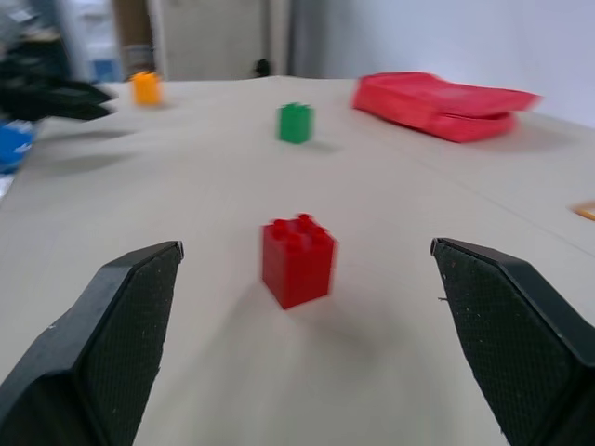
Where in the image can you see the red cube? <297, 261>
